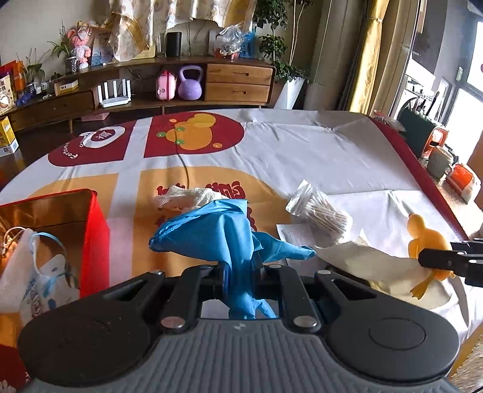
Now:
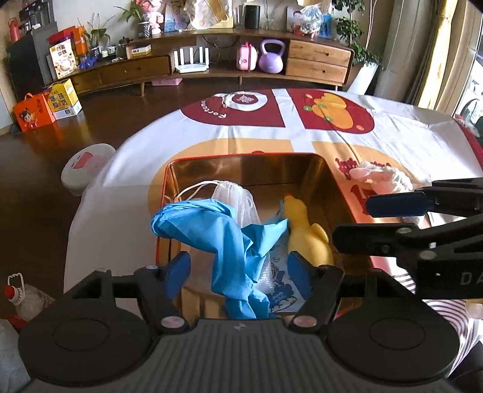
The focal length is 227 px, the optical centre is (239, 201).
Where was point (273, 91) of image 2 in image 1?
[138, 121]
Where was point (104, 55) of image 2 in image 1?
[38, 91]
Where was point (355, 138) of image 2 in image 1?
[201, 158]
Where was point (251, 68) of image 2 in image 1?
[170, 97]
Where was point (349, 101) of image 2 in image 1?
[222, 118]
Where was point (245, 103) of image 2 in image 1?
[101, 139]
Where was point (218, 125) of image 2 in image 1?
[65, 166]
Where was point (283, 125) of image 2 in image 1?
[121, 158]
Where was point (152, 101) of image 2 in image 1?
hidden
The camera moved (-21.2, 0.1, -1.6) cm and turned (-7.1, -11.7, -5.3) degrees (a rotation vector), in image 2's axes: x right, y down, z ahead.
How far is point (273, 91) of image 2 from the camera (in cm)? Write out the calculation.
Same point in image 1: (138, 121)
Lens distortion: too large to triangulate
Estimated depth: about 51.7 cm
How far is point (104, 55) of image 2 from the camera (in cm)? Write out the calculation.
Same point in image 1: (38, 91)
Lens distortion: too large to triangulate
Estimated depth: about 132.2 cm
